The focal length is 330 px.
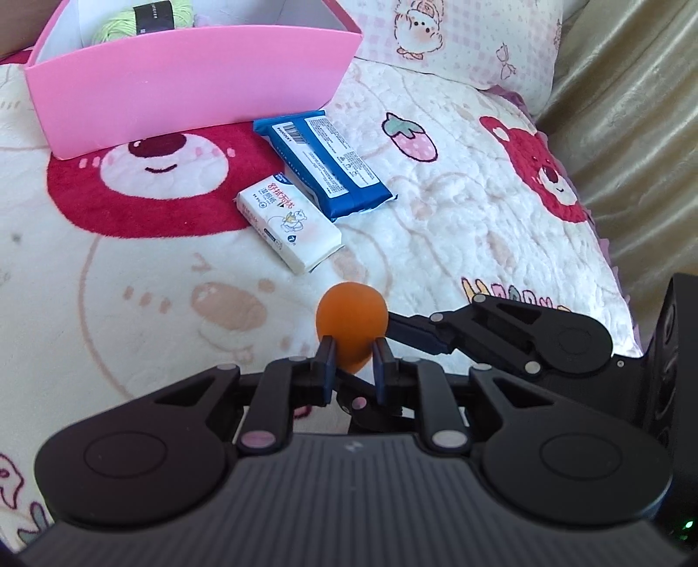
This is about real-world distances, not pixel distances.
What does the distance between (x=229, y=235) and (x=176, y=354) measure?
9.5 cm

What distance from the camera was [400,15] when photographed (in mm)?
369

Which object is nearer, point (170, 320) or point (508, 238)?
point (170, 320)

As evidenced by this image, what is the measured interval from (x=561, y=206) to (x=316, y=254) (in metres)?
0.431

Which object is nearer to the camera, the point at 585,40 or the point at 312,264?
the point at 312,264

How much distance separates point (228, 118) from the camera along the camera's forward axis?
0.265 metres

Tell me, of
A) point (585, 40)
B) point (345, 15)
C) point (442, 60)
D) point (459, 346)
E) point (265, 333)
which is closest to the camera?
point (459, 346)

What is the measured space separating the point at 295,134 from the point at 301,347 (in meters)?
0.183

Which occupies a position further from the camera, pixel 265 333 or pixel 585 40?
pixel 585 40

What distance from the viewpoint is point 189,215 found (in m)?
0.218

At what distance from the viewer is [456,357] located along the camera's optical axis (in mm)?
245

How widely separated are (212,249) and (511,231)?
32.1cm

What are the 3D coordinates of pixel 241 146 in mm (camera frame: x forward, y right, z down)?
(265, -99, -109)

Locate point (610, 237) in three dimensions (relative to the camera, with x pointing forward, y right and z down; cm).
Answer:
(67.6, 69.9, -8.7)

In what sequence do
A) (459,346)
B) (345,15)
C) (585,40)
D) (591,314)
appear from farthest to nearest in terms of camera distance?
1. (585,40)
2. (591,314)
3. (345,15)
4. (459,346)

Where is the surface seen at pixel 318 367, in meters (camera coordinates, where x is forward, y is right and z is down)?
(0.107, -0.011, 0.033)

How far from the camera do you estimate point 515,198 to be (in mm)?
389

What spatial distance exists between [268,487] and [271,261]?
0.635ft

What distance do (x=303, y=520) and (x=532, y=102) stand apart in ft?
2.610

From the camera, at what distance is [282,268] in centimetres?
23.1

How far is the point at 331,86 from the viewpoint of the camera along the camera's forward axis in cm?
28.2

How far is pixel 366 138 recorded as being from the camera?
1.081ft

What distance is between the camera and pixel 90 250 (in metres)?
0.174
